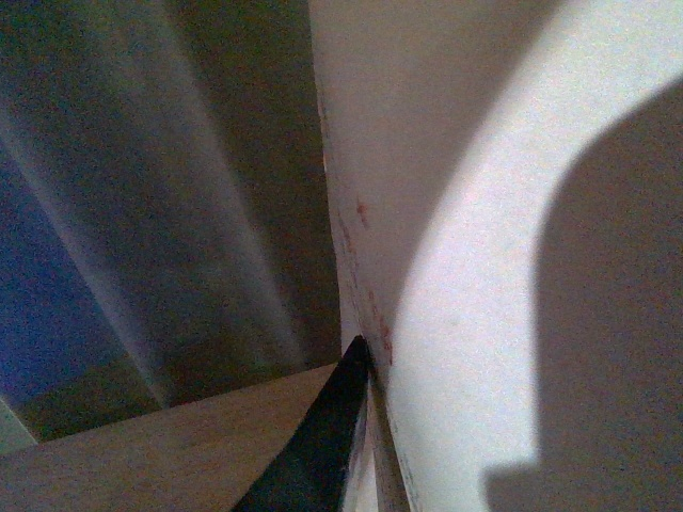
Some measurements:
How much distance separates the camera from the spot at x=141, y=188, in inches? 13.1 in
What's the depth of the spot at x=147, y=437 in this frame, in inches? 12.8 in
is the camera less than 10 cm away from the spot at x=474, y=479 yes
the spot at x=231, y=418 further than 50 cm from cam no
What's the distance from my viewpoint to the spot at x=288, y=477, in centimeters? 6.0 cm
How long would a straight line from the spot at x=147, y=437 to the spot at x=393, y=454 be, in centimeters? 29.9 cm
